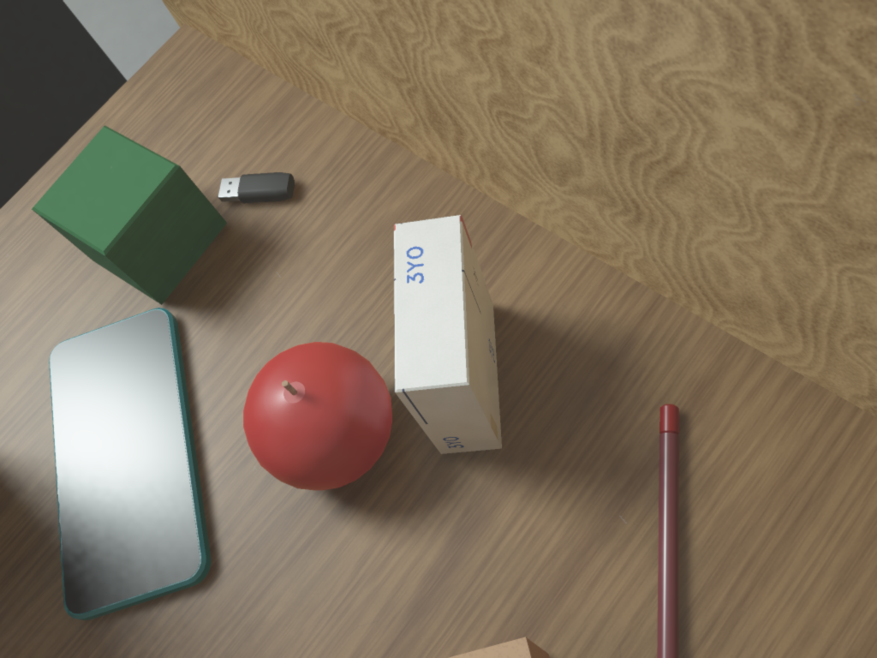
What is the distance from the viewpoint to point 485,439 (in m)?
0.359

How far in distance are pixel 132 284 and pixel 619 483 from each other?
0.263 m

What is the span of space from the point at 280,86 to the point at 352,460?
0.245m

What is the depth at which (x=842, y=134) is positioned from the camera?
0.745 feet

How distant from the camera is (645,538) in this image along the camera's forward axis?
34.4 cm

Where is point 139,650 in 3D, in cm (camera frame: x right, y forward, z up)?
(-12.9, 36.9, -13.9)

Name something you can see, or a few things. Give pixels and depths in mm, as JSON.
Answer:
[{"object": "USB stick", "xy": [258, 188], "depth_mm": 447}, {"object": "phone", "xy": [126, 467], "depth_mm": 397}]

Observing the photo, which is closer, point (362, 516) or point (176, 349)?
point (362, 516)

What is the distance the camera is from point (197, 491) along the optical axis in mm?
387

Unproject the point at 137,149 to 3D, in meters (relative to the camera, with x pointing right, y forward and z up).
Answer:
(-0.146, 0.414, 0.087)

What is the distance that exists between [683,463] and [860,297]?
0.103 meters

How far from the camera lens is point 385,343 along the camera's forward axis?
0.404m

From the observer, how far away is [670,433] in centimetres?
35.1

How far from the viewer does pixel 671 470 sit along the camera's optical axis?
0.345 metres

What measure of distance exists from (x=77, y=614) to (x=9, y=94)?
583 mm

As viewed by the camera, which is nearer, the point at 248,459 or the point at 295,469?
the point at 295,469

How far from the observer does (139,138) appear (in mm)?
493

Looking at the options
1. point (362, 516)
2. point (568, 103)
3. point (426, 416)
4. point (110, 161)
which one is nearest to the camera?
point (568, 103)
